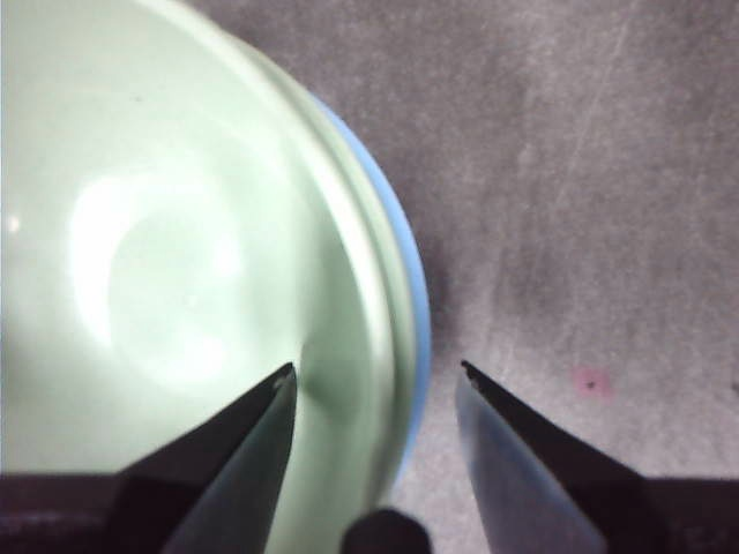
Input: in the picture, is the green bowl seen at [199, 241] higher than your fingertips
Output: yes
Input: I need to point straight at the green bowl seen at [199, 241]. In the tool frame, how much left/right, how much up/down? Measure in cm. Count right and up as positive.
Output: (-5.2, 2.6)
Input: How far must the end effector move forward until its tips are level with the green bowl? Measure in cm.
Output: 3.1
